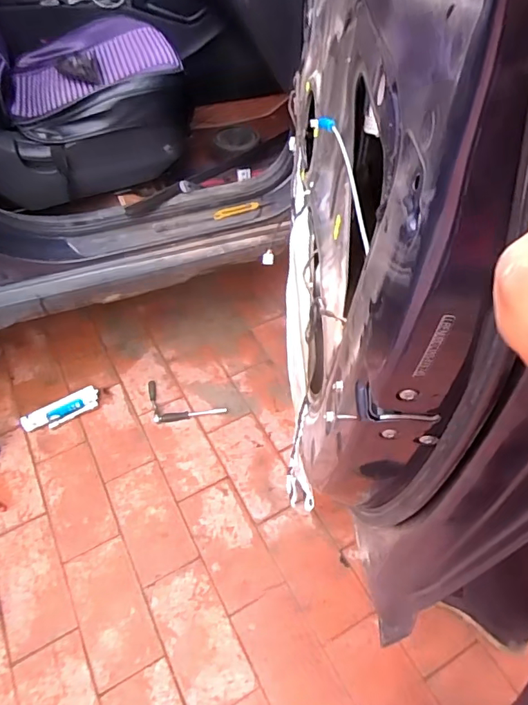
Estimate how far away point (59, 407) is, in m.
1.428
